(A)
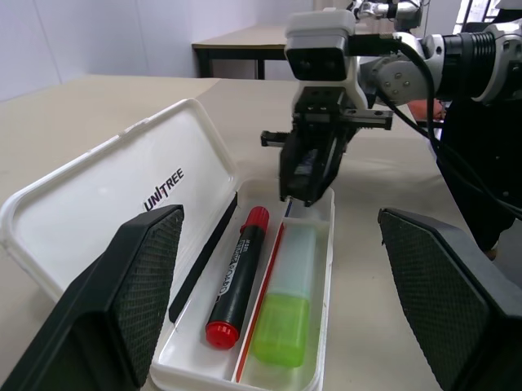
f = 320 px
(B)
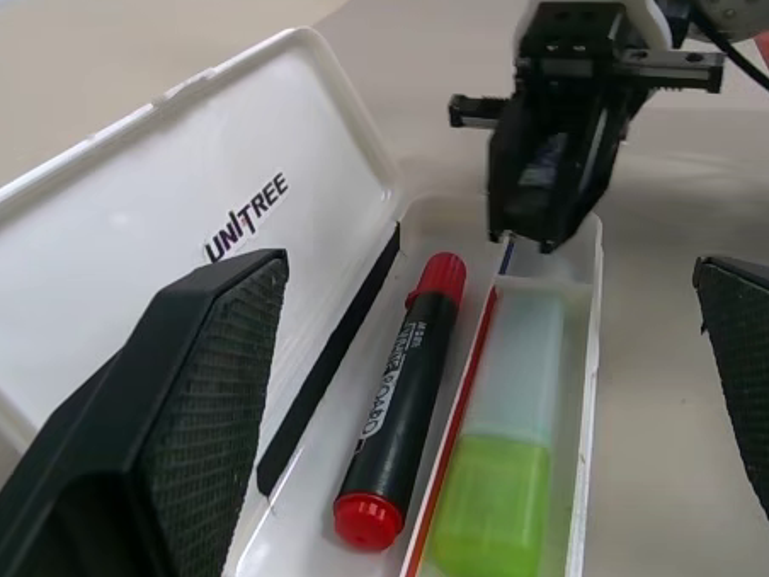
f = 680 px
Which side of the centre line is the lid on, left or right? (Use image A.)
Left
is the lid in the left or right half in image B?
Left
